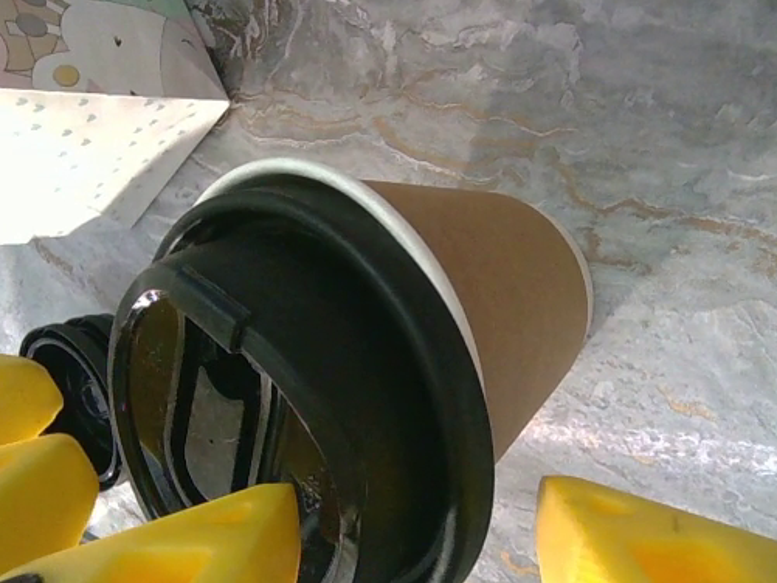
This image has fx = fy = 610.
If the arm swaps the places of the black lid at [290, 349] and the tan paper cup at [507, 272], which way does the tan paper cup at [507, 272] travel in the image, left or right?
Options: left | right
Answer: left
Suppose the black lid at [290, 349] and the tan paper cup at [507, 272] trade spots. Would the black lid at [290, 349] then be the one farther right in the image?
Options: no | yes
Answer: yes
